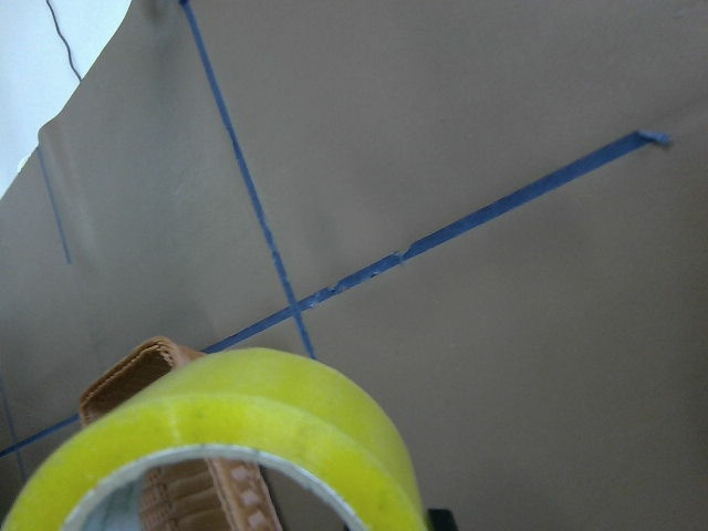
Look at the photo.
**How big is the depth gap between pixel x=94, y=399 and pixel x=580, y=481?**
Approx. 0.272 metres

**distance from camera to pixel x=142, y=326?**
Approx. 0.640 metres

**Please estimate how far pixel x=142, y=326 lies from pixel x=498, y=352.**
Approx. 0.464 metres

**Check the photo: how much farther is pixel x=498, y=352 than pixel x=625, y=131?**
Approx. 0.058 metres

